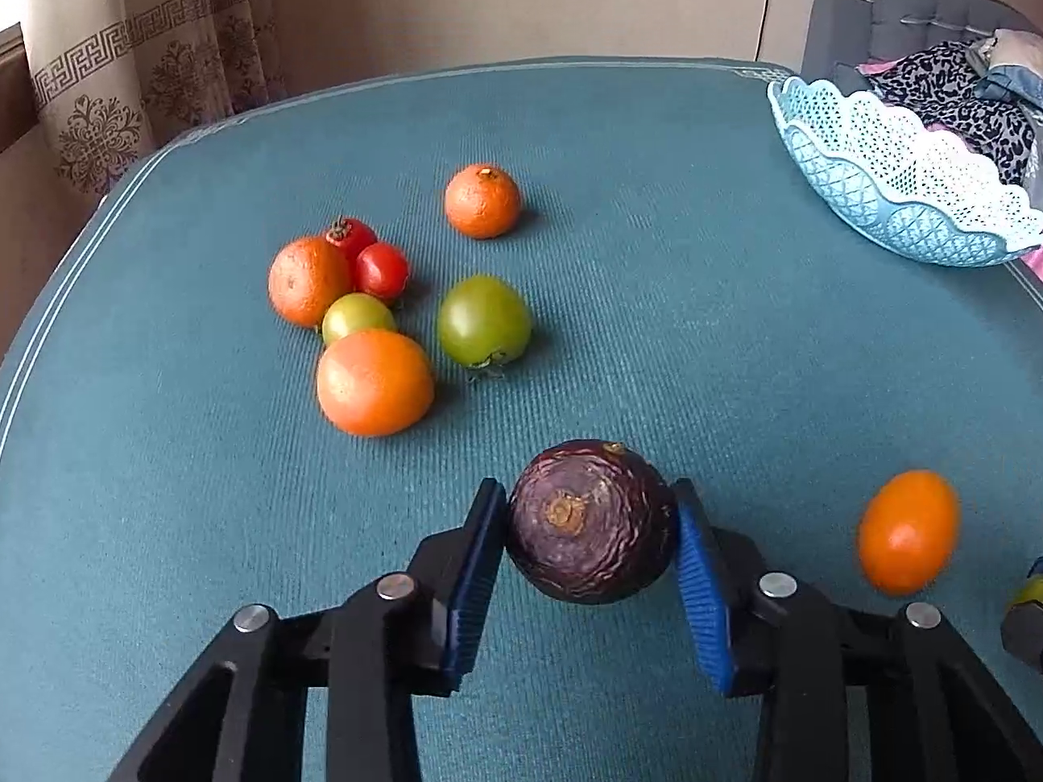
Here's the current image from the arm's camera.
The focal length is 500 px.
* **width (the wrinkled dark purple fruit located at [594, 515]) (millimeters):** 38
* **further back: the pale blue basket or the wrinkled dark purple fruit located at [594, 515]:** pale blue basket
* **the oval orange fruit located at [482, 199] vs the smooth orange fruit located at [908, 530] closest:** smooth orange fruit
